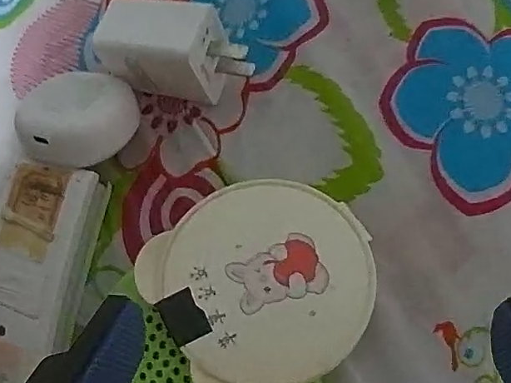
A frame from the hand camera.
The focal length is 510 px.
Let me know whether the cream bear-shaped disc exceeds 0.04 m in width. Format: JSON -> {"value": true}
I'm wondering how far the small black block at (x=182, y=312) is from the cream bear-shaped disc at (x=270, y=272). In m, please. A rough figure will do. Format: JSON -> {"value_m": 0.03}
